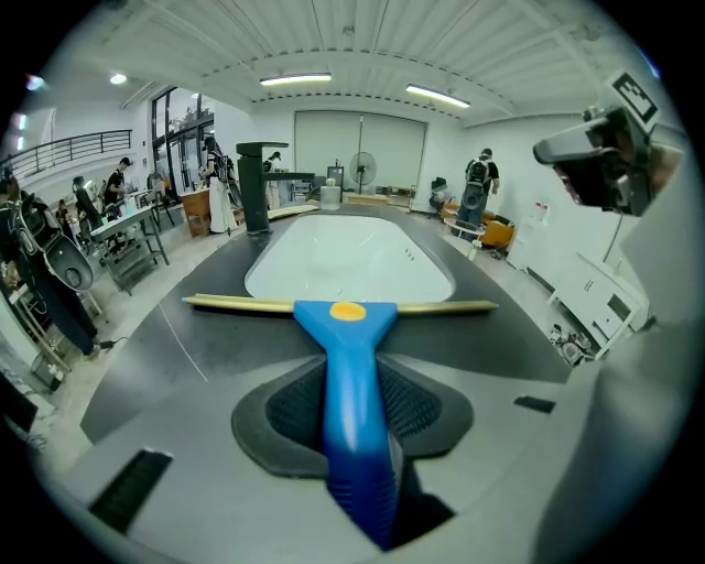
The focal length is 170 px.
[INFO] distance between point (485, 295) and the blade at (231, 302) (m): 0.30
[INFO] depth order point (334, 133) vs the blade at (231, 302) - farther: point (334, 133)
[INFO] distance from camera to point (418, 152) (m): 3.81
